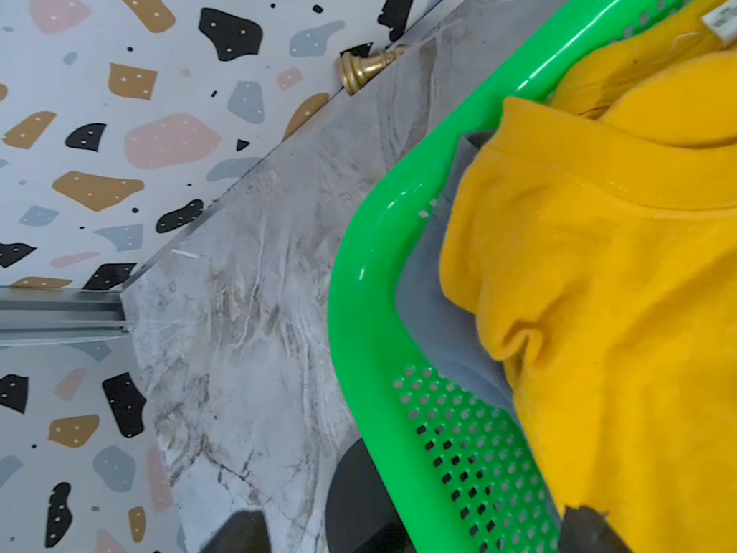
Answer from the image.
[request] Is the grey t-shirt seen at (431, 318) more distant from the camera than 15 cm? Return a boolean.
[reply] True
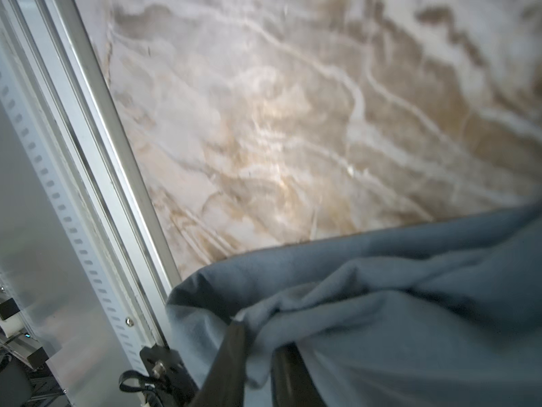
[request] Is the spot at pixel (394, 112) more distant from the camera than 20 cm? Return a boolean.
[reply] False
